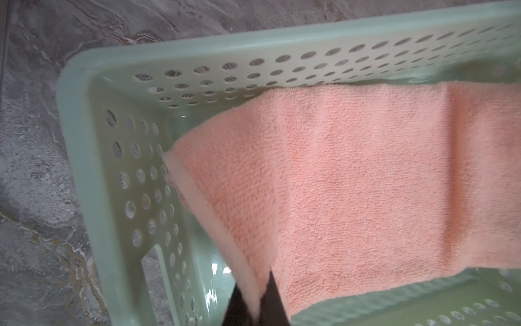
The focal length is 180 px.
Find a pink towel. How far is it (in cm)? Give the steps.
Position in the image: (357, 188)
Edges: (334, 85), (377, 290)
Apparent size = √((377 - 334)² + (290 - 85)²) = 209 px
Physical size ≈ 17.2 cm
Depth = focal length · physical size / apparent size = 180 · 17.2 / 209 = 14.8 cm
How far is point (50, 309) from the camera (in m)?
0.156
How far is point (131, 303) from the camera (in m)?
0.083
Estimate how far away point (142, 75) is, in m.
0.091
